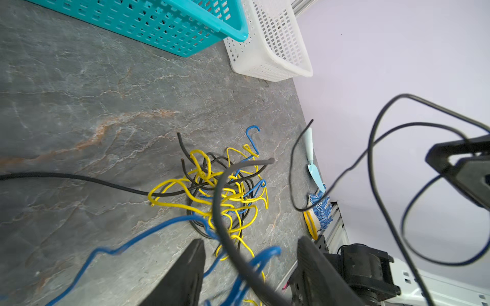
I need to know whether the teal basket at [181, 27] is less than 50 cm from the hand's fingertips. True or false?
true
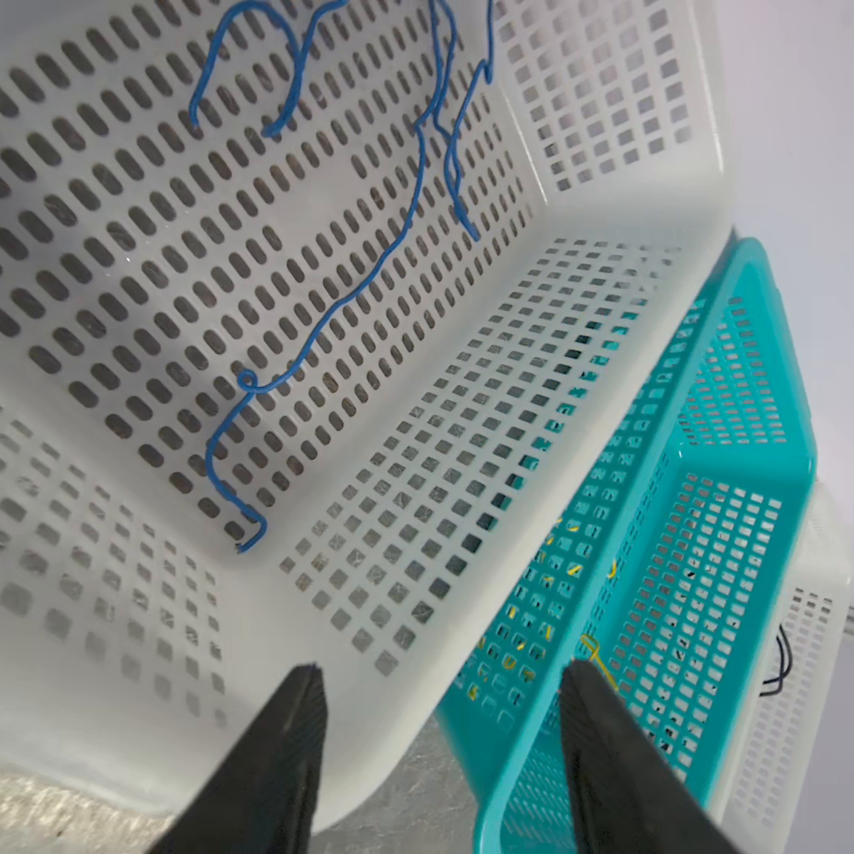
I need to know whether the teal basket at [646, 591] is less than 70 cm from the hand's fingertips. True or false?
true
